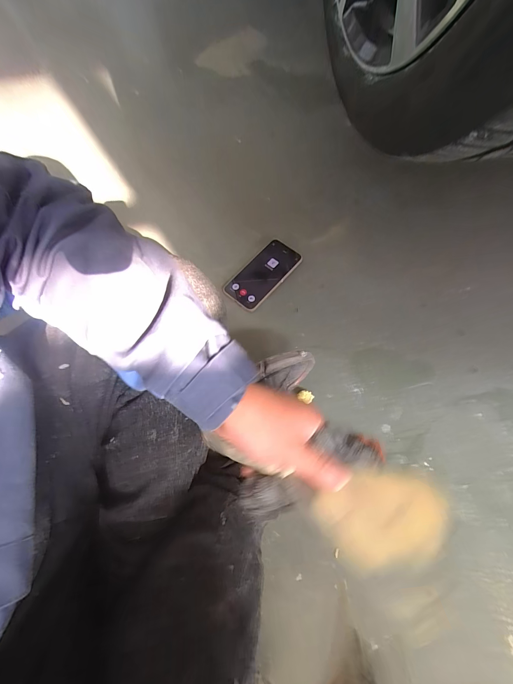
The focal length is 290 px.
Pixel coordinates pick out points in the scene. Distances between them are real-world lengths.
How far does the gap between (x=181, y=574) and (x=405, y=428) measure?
1.219ft

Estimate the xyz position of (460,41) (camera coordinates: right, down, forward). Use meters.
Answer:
(0.144, -0.212, 0.206)

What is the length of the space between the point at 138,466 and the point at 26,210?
0.819 ft

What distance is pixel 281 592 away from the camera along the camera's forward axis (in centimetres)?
39.7

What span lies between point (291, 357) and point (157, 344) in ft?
0.758

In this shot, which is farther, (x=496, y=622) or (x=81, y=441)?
(x=496, y=622)

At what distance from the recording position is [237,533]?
319 millimetres

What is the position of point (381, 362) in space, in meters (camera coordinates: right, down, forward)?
(0.216, 0.036, 0.508)

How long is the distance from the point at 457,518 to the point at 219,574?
353mm

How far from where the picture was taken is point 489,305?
1.776 feet

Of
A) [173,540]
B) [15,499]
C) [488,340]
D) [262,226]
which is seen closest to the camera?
[15,499]

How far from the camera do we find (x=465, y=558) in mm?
404

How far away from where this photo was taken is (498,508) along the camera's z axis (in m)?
0.427

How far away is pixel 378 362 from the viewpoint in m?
0.508

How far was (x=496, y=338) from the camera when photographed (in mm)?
519

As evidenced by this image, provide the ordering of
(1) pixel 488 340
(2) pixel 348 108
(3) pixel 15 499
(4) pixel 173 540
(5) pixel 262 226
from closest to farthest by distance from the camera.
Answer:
(3) pixel 15 499, (4) pixel 173 540, (2) pixel 348 108, (1) pixel 488 340, (5) pixel 262 226

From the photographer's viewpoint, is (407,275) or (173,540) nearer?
(173,540)

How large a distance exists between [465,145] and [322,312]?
1.012 feet

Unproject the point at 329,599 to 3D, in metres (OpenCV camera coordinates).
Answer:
(0.097, 0.342, 0.389)

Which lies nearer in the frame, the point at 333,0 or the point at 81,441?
the point at 81,441

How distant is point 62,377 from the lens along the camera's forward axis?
30.2 centimetres

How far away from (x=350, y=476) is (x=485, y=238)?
0.600 meters

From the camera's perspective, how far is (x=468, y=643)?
1.227 ft
